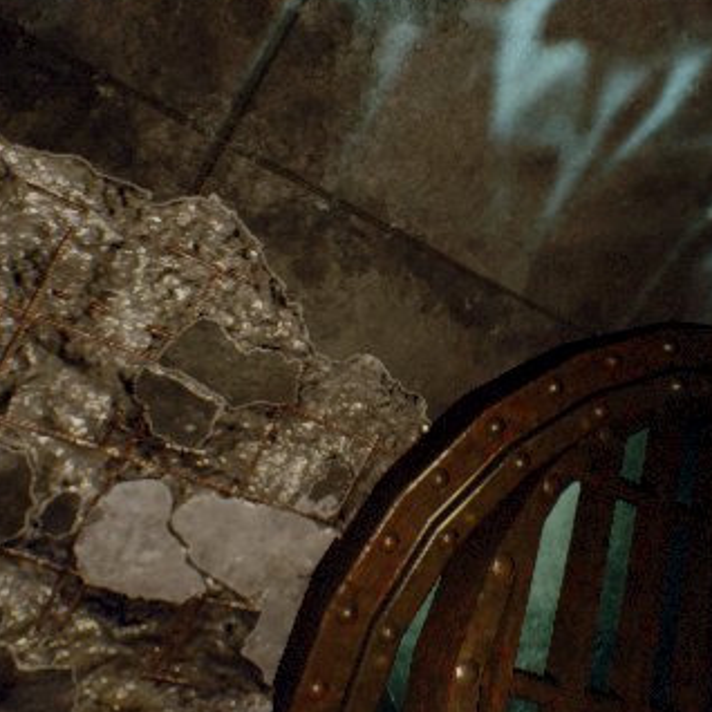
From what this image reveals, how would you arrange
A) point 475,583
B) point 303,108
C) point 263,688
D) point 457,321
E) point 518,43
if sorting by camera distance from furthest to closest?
point 263,688 > point 457,321 > point 475,583 > point 303,108 > point 518,43

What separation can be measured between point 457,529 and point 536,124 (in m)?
1.38

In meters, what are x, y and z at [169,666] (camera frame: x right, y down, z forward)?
(-0.58, 1.00, 2.71)

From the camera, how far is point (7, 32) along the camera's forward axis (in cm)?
204

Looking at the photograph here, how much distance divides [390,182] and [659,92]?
0.93 meters

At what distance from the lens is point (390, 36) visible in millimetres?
2056

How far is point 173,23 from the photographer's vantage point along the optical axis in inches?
80.5

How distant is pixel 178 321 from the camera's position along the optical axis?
2.40 m

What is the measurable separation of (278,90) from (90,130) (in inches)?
21.4

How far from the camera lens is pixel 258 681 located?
2.81m

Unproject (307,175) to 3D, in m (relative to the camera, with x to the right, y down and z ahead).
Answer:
(-0.14, -0.59, 2.29)

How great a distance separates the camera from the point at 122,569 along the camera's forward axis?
259 centimetres

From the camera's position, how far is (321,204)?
7.66 feet

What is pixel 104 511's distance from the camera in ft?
8.30

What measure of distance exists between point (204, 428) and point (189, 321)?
0.36 meters

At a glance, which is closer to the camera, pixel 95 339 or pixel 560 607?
pixel 95 339

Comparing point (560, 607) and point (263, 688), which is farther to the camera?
point (263, 688)

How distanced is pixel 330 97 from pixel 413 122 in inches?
10.6

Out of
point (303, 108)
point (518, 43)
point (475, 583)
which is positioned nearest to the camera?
point (518, 43)

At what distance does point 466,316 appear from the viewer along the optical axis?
8.43 feet

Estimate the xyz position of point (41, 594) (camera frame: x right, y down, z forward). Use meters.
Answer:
(-0.93, 0.70, 2.56)

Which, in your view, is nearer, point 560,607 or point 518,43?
point 518,43

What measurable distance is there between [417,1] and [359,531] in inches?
68.6
